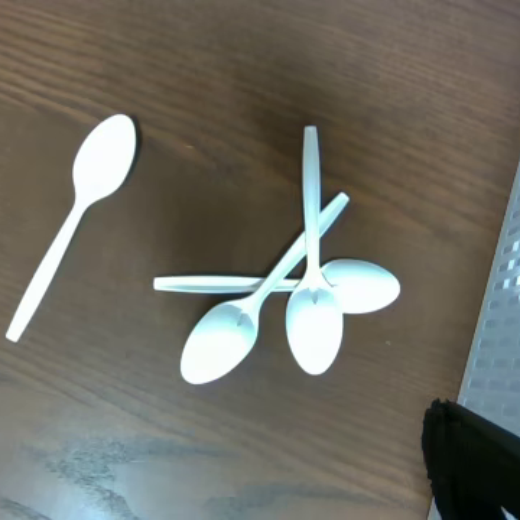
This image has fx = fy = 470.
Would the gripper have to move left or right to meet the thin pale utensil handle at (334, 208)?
Right!
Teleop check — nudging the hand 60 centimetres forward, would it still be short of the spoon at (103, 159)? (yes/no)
No.
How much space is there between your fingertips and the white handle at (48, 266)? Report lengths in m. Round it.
Estimated at 0.25 metres.
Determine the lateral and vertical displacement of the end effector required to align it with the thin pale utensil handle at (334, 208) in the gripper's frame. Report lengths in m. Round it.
In the tool frame, pointing the fingers straight at the thin pale utensil handle at (334, 208) calls for a shift of 0.10 metres to the right and 0.04 metres down.
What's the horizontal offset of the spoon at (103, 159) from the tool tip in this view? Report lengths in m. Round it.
Roughly 0.07 metres to the left for the spoon at (103, 159).
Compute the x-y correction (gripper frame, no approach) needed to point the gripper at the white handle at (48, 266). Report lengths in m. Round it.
The sideways and vertical offset from the gripper's axis to the white handle at (48, 266) is 0.10 metres to the left and 0.07 metres down.
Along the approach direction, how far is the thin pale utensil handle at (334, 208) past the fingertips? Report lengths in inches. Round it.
10 inches.
